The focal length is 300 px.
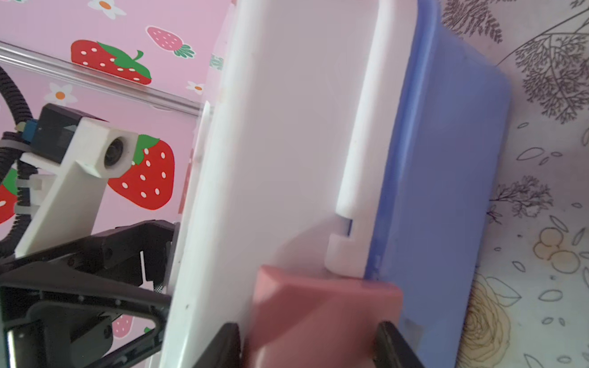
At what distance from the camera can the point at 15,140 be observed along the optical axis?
19.9cm

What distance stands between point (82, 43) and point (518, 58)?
79.1cm

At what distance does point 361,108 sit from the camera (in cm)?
10.0

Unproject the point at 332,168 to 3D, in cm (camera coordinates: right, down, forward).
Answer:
(1.3, -0.5, 10.1)

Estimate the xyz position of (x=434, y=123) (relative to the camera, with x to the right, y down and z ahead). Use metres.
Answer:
(0.055, -0.022, 0.115)

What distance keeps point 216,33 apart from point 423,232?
0.567m

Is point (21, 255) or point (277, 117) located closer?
point (277, 117)

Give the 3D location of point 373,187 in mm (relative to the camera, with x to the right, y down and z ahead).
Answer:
(27, 1, 102)

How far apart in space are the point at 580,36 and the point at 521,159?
2.12 inches

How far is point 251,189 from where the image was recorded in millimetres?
96

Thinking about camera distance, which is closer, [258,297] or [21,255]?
[258,297]

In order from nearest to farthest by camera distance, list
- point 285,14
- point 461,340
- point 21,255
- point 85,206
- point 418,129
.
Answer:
point 285,14 < point 418,129 < point 461,340 < point 21,255 < point 85,206

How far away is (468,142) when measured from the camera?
127 mm

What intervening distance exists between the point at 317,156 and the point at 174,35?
1.994 ft

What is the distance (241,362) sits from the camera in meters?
0.093

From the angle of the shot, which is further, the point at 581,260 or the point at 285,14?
the point at 581,260

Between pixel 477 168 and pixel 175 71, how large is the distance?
0.721 metres

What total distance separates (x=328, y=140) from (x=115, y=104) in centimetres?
84.8

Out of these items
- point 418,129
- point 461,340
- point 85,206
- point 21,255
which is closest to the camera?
point 418,129

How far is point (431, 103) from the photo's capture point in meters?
0.112

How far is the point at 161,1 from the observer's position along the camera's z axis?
51.0 cm

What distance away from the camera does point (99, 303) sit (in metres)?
0.155

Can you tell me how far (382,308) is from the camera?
9.3 centimetres
